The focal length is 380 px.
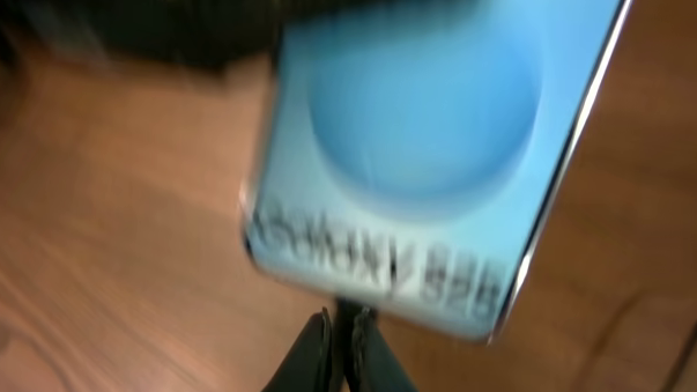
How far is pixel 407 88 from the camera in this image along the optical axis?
0.281 feet

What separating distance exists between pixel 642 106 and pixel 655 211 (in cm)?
8.8

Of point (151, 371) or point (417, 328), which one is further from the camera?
point (151, 371)

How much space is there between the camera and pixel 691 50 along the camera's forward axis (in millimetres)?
309

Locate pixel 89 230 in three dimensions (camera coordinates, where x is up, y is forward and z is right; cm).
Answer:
(-4.4, 46.0, -32.4)

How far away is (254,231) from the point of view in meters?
0.097

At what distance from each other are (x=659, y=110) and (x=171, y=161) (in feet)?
1.610

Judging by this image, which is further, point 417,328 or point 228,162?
point 228,162

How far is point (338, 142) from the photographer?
9.0 cm

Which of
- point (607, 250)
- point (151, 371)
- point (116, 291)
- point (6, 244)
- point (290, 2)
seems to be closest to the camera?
point (290, 2)

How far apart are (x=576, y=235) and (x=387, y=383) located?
0.290 metres

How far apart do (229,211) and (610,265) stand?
13.73 inches

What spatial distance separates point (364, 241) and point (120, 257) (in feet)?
1.445

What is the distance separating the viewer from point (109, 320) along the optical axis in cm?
40.9

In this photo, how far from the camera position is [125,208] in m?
0.453

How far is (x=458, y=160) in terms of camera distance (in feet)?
0.277

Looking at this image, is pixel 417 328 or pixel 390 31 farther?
pixel 417 328

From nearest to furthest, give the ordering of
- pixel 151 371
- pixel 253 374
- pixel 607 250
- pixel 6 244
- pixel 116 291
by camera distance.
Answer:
1. pixel 607 250
2. pixel 253 374
3. pixel 151 371
4. pixel 116 291
5. pixel 6 244

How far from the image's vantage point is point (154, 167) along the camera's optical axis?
45.9cm

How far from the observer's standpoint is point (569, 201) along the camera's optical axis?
0.304 metres

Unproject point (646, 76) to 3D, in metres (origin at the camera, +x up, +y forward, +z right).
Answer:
(0.099, 0.314, 0.249)

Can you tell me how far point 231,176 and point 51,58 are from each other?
45.9cm

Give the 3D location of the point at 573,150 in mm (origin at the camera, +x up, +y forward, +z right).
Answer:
(38, 315, 188)
